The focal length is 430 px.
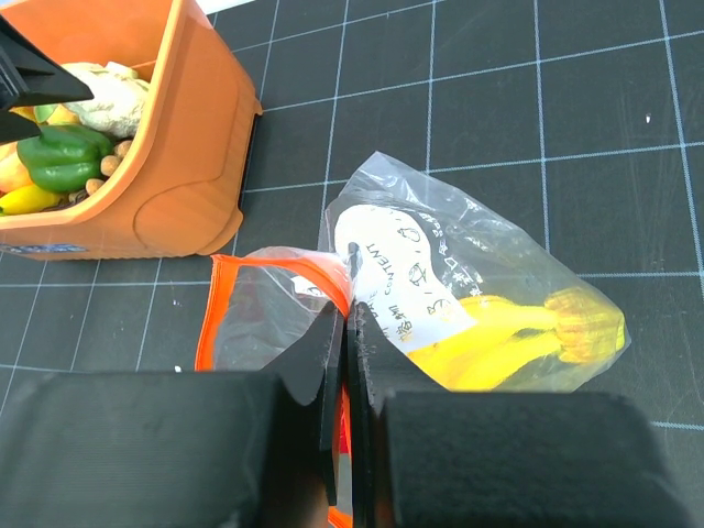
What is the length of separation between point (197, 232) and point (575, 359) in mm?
355

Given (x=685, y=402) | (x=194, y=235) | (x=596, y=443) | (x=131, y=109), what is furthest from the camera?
(x=131, y=109)

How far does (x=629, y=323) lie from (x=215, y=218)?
1.240 ft

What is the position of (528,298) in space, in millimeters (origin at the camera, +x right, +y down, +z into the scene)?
(132, 26, 324)

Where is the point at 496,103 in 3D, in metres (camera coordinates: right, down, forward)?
(0.138, -0.154, 0.414)

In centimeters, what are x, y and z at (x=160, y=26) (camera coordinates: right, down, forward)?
(-21.9, -26.8, 48.3)

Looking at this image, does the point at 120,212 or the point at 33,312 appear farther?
the point at 33,312

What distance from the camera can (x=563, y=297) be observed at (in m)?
0.329

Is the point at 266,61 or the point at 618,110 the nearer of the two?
the point at 618,110

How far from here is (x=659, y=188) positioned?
0.340 meters

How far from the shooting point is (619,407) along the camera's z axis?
0.113ft

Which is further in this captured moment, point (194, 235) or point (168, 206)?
point (194, 235)

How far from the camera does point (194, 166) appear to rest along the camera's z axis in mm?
389

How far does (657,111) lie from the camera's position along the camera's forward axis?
1.177ft

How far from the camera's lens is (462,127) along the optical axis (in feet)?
1.376

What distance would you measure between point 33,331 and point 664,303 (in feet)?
2.257

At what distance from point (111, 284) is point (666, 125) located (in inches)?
23.59

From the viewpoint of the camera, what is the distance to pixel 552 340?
0.317m

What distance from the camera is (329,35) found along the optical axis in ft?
1.708

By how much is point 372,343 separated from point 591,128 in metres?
0.366

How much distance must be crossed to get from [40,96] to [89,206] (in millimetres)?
104

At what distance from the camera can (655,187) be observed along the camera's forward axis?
0.342 m

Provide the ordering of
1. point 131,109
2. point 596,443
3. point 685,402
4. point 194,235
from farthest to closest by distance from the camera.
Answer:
point 131,109 > point 194,235 > point 685,402 > point 596,443
